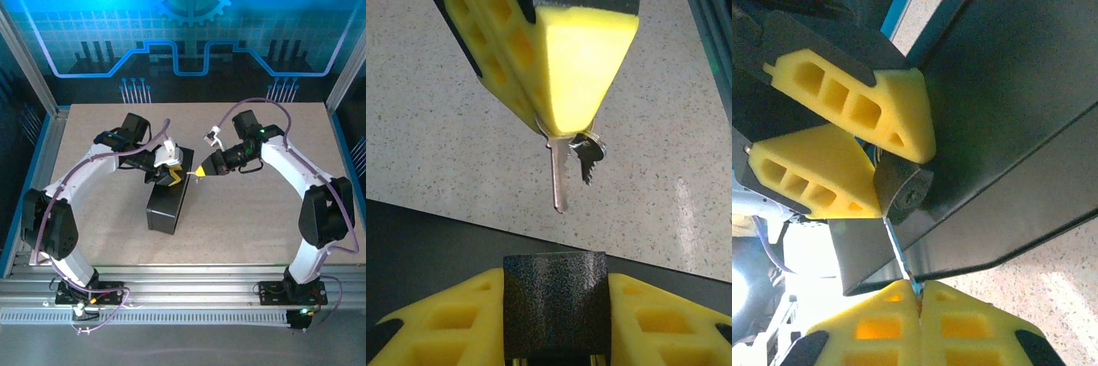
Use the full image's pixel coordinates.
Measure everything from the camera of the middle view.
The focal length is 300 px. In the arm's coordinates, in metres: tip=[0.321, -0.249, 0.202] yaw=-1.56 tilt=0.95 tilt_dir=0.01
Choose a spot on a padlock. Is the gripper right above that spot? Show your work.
Padlock: pixel (553, 301)
Spot straight below the gripper: (557, 291)
Error right in the image: about -0.001 m
Error up in the image: about -0.003 m
Image right, in the arm's axes = (cos(yaw), sin(yaw)) = (cos(-1.56), sin(-1.56)) = (0.011, -1.000)
Image up, in the arm's axes = (-sin(yaw), cos(yaw)) = (1.000, 0.011)
Move = error right * image right + error up * image up = -0.001 * (0.011, -1.000) + (-0.003) * (1.000, 0.011) = (-0.003, 0.001) m
Goal = tip + move = (0.321, -0.249) + (-0.003, 0.001) = (0.318, -0.248) m
Length of the move = sqrt((-0.003)^2 + 0.001^2) = 0.003 m
Lined up (within 0.02 m)? 0.003 < 0.02, so yes
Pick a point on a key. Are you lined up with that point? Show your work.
Key: pixel (557, 179)
Spot straight below the gripper: (557, 291)
Error right in the image: about 0.000 m
Error up in the image: about 0.030 m
Image right, in the arm's axes = (cos(yaw), sin(yaw)) = (cos(-1.56), sin(-1.56)) = (0.011, -1.000)
Image up, in the arm's axes = (-sin(yaw), cos(yaw)) = (1.000, 0.011)
Move = error right * image right + error up * image up = 0.000 * (0.011, -1.000) + 0.030 * (1.000, 0.011) = (0.030, 0.000) m
Goal = tip + move = (0.321, -0.249) + (0.030, 0.000) = (0.351, -0.249) m
Length of the move = sqrt(0.030^2 + 0.000^2) = 0.030 m
Lined up (within 0.02 m)? 0.030 >= 0.02, so no
